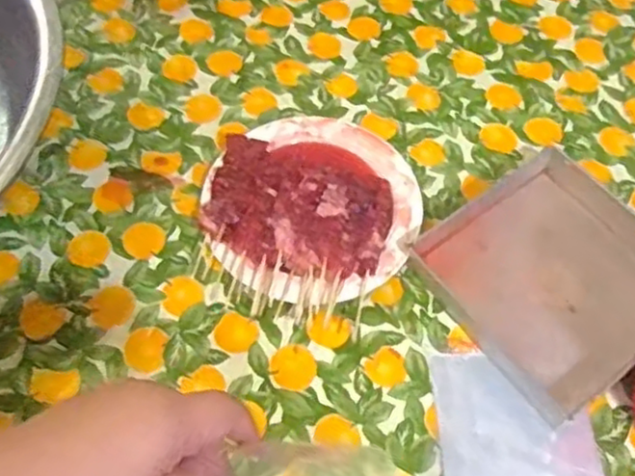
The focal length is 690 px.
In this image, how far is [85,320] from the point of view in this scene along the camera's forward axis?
74.8 cm

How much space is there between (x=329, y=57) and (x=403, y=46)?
0.351ft

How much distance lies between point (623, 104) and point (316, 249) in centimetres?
48.5

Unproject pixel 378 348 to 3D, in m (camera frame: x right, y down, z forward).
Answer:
(0.066, 0.114, 0.743)

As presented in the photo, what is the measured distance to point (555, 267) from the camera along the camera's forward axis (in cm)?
78.9

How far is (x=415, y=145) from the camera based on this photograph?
2.839ft

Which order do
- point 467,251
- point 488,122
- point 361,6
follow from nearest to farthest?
point 467,251 → point 488,122 → point 361,6

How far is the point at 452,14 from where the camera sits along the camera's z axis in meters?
0.970

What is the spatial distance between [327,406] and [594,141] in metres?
0.484

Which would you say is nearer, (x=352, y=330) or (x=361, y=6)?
(x=352, y=330)

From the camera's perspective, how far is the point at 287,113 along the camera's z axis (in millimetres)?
886

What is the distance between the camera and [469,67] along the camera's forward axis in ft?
3.038

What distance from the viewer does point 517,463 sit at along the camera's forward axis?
0.682 m

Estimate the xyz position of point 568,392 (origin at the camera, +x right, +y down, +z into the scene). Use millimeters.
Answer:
(256, 154, 713)

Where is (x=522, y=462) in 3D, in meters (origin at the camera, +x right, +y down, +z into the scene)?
(0.198, 0.213, 0.682)

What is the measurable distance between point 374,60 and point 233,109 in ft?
0.681

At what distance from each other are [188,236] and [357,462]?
30.8 cm

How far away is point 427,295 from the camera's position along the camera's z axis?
772mm

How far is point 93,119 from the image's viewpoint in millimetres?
867

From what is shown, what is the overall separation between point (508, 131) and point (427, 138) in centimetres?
10.6

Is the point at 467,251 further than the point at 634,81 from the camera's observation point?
No

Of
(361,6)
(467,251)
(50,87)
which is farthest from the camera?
(361,6)
